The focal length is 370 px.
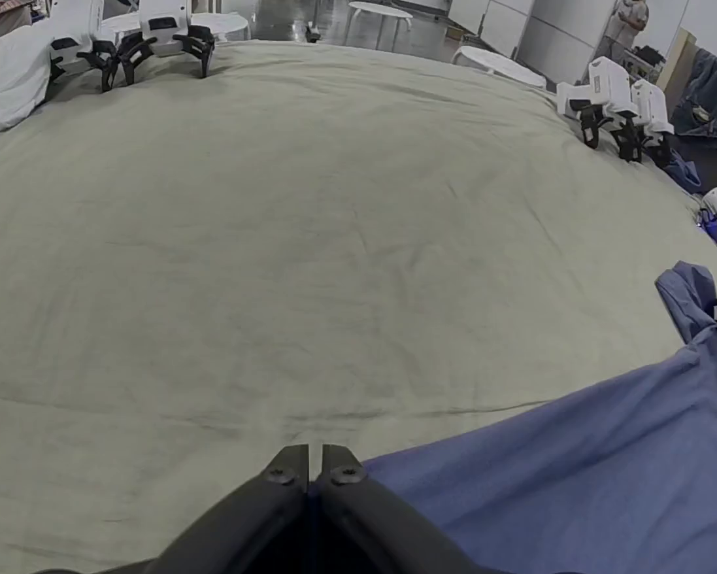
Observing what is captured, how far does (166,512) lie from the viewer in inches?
5.61

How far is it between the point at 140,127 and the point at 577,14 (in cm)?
372.5

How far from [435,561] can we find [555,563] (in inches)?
6.65

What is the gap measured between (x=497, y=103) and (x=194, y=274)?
2.086ft

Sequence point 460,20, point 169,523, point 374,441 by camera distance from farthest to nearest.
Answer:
point 460,20
point 374,441
point 169,523

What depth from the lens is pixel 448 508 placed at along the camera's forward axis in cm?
16.3

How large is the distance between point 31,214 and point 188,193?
0.16m

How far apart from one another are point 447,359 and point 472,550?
0.12 meters

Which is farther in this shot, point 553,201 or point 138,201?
point 553,201

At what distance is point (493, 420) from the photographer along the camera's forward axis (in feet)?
0.70

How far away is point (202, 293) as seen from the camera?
231 mm

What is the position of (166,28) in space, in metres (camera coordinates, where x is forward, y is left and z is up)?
(0.435, 0.288, 0.412)

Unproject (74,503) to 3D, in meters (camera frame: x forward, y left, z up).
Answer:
(0.129, 0.141, -0.112)

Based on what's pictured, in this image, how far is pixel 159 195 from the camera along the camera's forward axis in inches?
11.24

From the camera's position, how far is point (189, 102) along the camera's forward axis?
0.41 meters

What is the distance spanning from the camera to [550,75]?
9.394 ft

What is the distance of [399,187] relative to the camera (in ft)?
1.16

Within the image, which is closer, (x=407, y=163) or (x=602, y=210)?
(x=407, y=163)

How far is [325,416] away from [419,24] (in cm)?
492.4

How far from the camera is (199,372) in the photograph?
195 millimetres

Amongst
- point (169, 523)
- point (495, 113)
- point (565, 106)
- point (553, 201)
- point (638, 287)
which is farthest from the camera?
point (565, 106)

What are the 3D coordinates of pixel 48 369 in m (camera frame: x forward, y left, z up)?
(0.168, 0.188, -0.052)

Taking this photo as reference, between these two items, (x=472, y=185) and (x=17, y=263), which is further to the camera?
(x=472, y=185)
